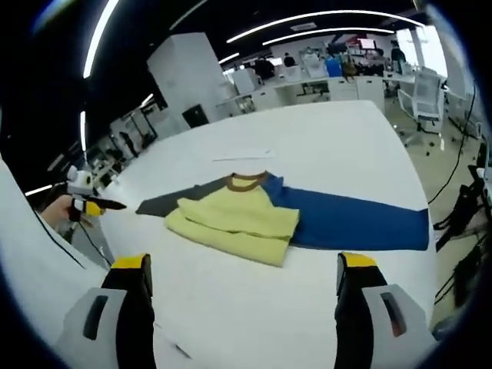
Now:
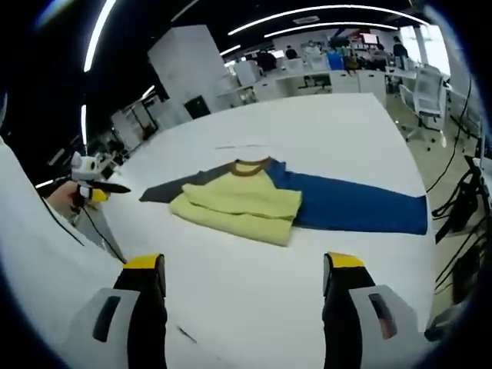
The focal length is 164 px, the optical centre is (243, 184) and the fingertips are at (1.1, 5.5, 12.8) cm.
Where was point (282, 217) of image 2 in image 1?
[278, 236]
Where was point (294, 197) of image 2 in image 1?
[291, 216]
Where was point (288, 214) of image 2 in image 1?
[285, 234]
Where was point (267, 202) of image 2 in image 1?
[263, 220]
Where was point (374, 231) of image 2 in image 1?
[374, 250]
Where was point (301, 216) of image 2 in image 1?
[297, 235]
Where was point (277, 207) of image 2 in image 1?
[274, 226]
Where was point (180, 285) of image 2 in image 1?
[174, 303]
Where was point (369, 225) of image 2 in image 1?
[368, 243]
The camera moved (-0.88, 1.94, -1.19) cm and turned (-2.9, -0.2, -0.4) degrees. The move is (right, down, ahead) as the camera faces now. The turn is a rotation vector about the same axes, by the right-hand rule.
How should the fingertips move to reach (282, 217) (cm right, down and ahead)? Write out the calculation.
Same point in image 1: (278, 236)
Lens distortion: too large to triangulate
Depth ~ 29.4 cm
Right of the camera ~ 7.2 cm
Down from the camera ~ 6.0 cm
From the fingertips = (right, down, depth) - fingertips = (7.2, 6.0, 29.4) - (1.1, 5.5, 12.8) = (6.1, 0.5, 16.6) cm
Would closing now pinch that exact spot? no
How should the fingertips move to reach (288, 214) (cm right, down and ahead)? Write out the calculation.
Same point in image 1: (285, 234)
Lens distortion: too large to triangulate
Depth ~ 28.5 cm
Right of the camera ~ 8.2 cm
Down from the camera ~ 5.5 cm
From the fingertips = (right, down, depth) - fingertips = (8.2, 5.5, 28.5) - (1.1, 5.5, 12.8) = (7.1, 0.0, 15.7) cm
Would closing now pinch that exact spot? no
